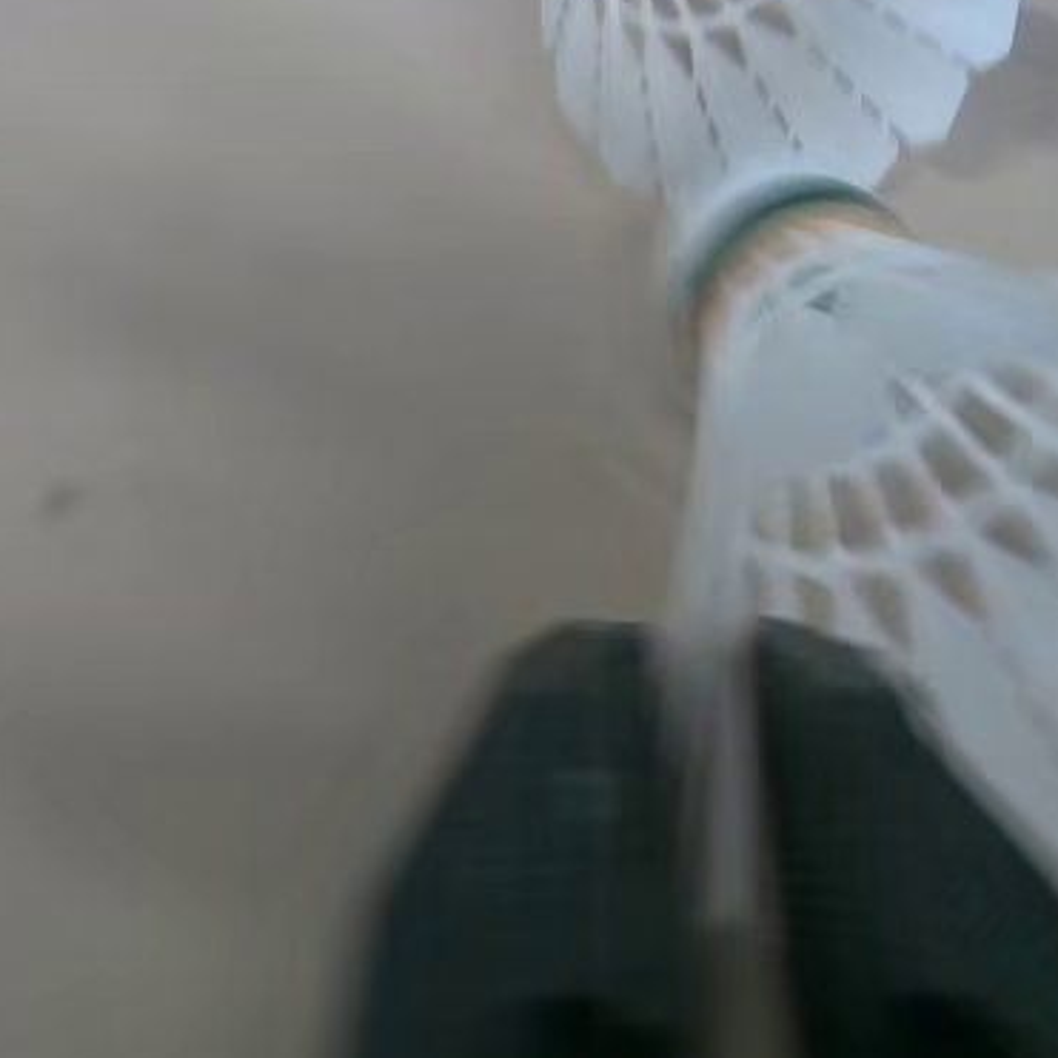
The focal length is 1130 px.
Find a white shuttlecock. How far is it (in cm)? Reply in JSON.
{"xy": [742, 15], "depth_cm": 15.4}
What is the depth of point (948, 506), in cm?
12.3
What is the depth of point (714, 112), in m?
0.149
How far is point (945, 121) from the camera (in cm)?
15.0
